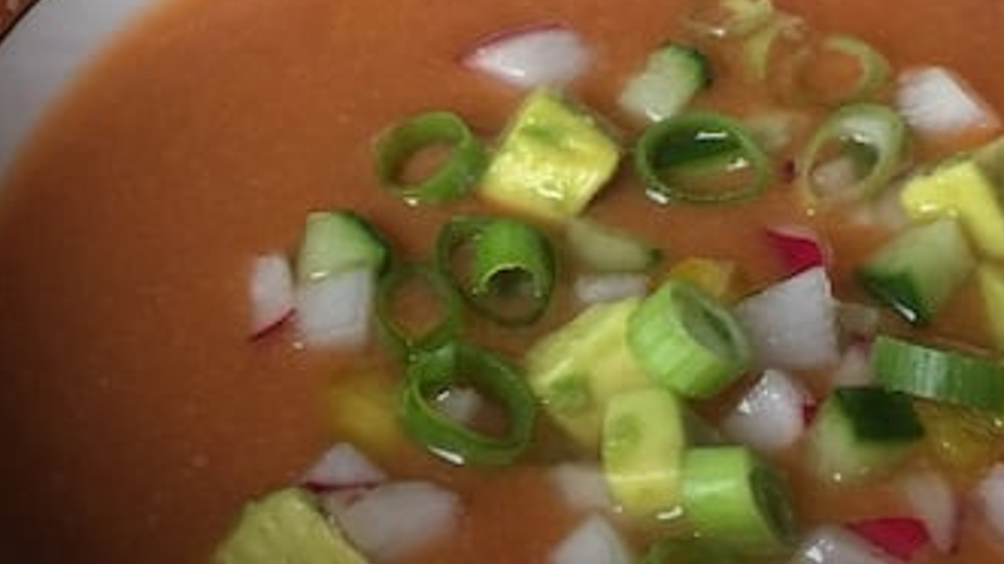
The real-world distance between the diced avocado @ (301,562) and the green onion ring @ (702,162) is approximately 7cm.
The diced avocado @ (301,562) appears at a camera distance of 28cm.
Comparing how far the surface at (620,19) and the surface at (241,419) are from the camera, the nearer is the surface at (241,419).
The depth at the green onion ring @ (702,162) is 33cm.
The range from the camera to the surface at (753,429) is 29cm.
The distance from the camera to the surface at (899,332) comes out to 31cm.
